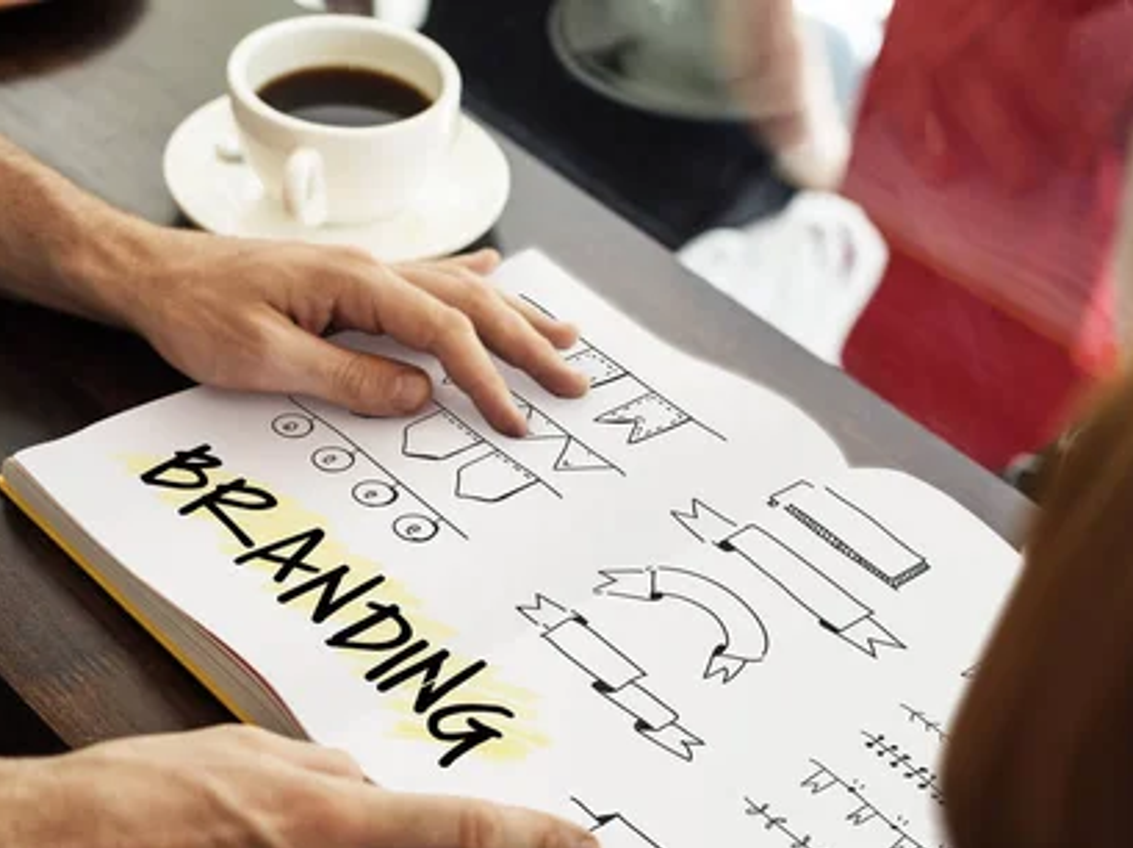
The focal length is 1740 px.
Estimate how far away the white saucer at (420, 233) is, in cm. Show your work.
Edges: (162, 169), (509, 193)
Real size: about 18.9 cm
Apparent size = sqrt((509 - 162)^2 + (193 - 169)^2) = 348 px
Distance = focal length * real size / apparent size = 1740 * 18.9 / 348 = 94.5 cm
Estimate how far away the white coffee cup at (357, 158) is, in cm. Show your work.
Edges: (229, 101), (460, 101)
Real size: about 12.3 cm
Apparent size = 460 - 229 = 231 px
Distance = focal length * real size / apparent size = 1740 * 12.3 / 231 = 92.6 cm
